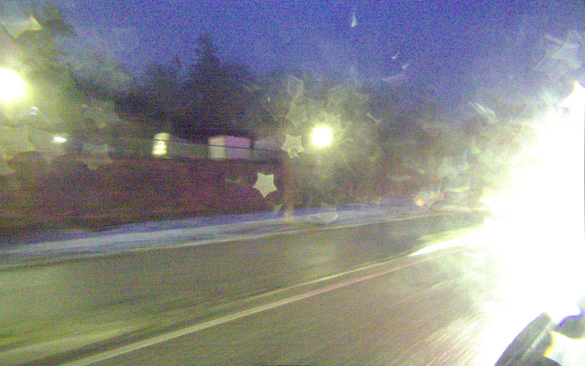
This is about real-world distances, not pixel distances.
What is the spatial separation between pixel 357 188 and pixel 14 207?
2381cm

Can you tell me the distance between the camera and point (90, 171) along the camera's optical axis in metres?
14.3

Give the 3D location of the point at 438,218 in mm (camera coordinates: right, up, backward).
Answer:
(5892, -1477, -11879)

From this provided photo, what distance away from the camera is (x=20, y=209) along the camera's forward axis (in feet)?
39.7

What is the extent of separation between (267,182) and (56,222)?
14181mm

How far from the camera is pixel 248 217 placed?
15258 mm

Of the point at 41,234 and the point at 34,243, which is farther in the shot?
the point at 41,234

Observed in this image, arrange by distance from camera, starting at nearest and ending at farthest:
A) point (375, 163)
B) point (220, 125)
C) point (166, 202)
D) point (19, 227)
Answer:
point (19, 227), point (166, 202), point (375, 163), point (220, 125)

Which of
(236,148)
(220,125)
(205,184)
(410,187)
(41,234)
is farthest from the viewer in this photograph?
(220,125)

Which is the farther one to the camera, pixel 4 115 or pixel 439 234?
pixel 4 115

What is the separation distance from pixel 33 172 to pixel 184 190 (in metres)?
7.16

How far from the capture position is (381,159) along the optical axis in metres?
33.4

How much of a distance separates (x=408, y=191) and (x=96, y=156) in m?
25.6

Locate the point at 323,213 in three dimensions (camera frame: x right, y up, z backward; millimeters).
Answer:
(1988, -1829, -17083)

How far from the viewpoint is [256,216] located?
1554 cm

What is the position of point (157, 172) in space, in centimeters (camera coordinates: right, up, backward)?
(-733, 38, -1700)

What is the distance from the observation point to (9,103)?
1241 inches

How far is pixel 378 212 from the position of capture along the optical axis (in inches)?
683

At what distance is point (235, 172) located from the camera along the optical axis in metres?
21.6

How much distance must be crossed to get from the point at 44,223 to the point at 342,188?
2173 centimetres

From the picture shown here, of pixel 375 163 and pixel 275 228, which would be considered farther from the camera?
pixel 375 163

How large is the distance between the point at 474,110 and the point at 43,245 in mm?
29564

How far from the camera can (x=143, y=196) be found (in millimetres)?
16141
